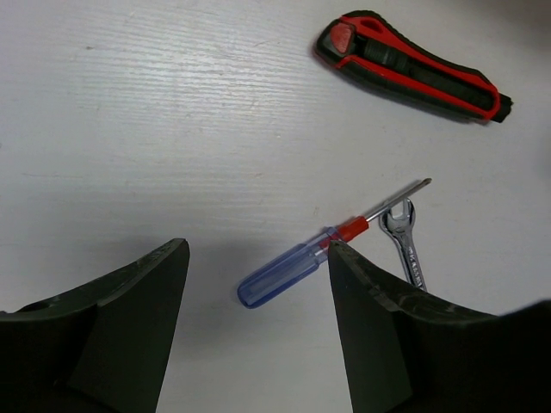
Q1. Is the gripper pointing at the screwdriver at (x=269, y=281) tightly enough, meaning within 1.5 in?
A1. no

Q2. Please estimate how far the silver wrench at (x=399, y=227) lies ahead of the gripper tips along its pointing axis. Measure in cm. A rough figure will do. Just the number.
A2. 7

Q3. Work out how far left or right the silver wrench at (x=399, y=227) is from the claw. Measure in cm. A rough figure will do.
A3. 10 to the right

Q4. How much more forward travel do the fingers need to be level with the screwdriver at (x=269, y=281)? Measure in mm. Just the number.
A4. 25

